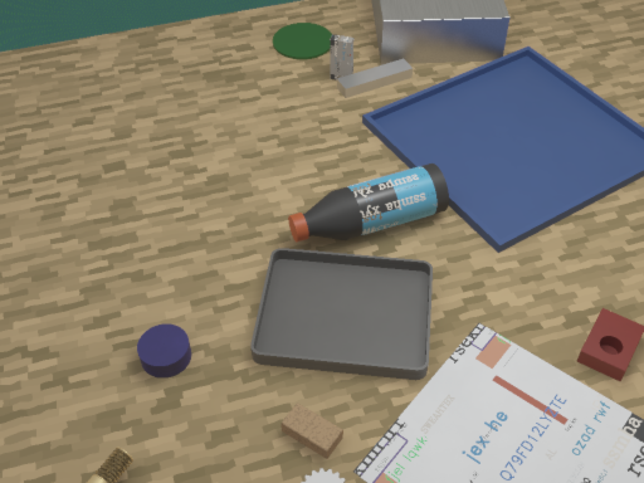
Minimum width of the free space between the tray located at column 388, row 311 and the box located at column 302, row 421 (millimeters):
47
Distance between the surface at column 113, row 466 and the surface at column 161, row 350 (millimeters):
126
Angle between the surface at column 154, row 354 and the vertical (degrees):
90
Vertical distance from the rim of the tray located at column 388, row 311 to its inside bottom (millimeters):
15
